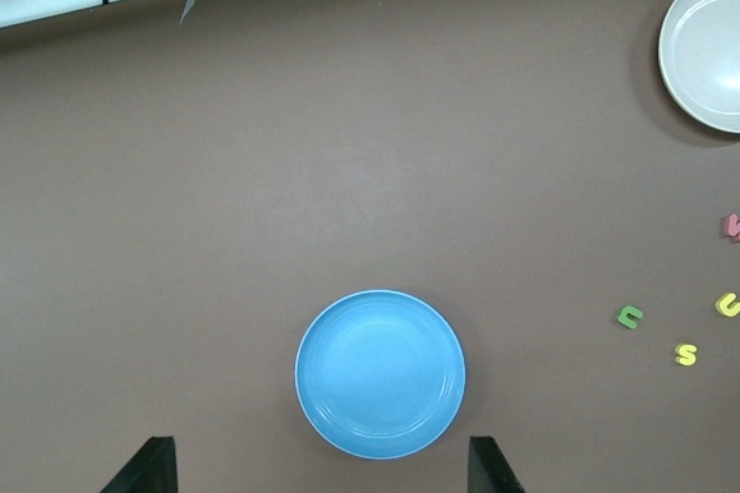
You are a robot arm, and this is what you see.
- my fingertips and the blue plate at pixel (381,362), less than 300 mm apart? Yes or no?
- No
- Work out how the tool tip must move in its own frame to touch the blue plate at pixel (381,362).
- 41 mm right, then 97 mm down, then 420 mm forward
